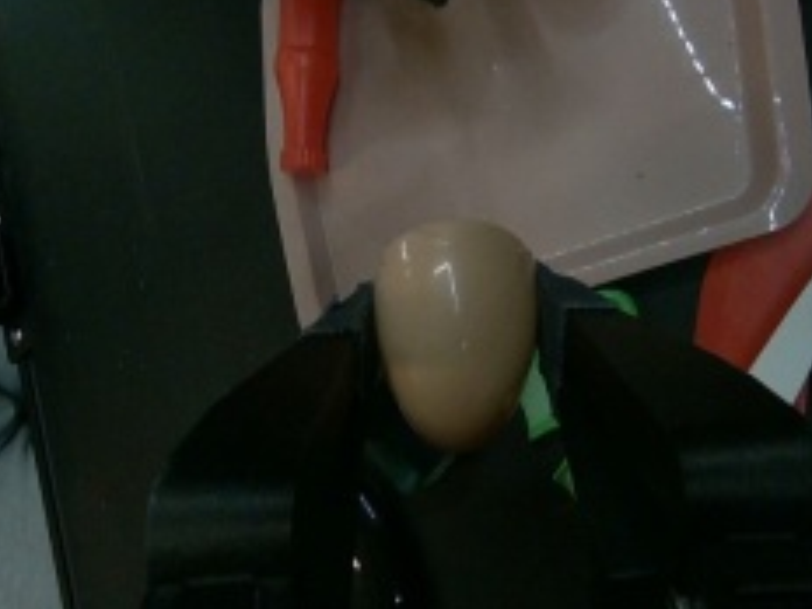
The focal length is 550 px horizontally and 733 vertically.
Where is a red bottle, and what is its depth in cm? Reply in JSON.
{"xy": [302, 57], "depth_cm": 30.8}
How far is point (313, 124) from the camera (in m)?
0.313
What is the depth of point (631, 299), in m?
0.290
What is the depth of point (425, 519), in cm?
31.3
